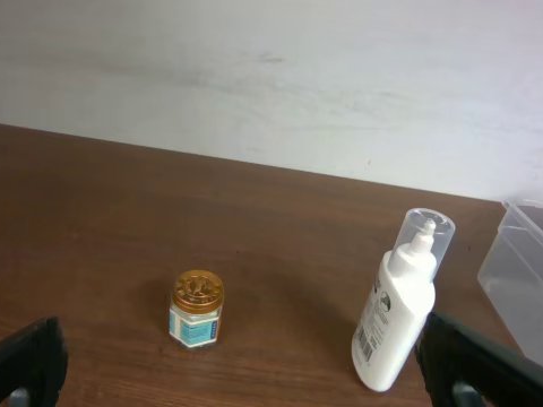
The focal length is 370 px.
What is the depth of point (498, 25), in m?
0.499
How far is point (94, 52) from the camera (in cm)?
59.2
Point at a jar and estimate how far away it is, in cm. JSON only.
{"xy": [198, 293], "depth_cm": 27.6}
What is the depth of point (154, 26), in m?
0.561
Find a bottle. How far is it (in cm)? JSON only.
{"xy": [399, 304], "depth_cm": 23.1}
